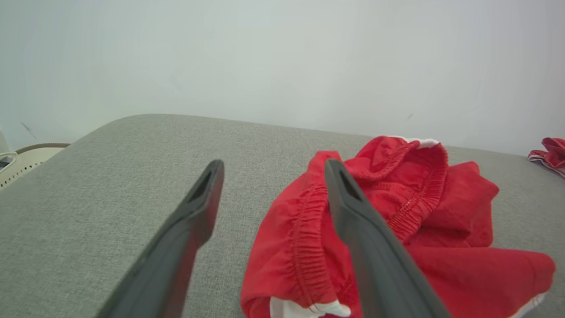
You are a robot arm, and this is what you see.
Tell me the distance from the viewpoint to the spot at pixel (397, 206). Roughly 18.9 centimeters.
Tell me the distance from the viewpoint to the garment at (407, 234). Roughly 18.1 centimeters.
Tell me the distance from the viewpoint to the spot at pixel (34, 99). Roughly 59.3 centimeters.
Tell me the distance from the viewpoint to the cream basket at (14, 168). Roughly 60.9 centimeters.
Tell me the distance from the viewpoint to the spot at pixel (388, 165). Roughly 21.9 centimeters.
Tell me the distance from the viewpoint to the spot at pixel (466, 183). Roughly 21.1 centimeters.
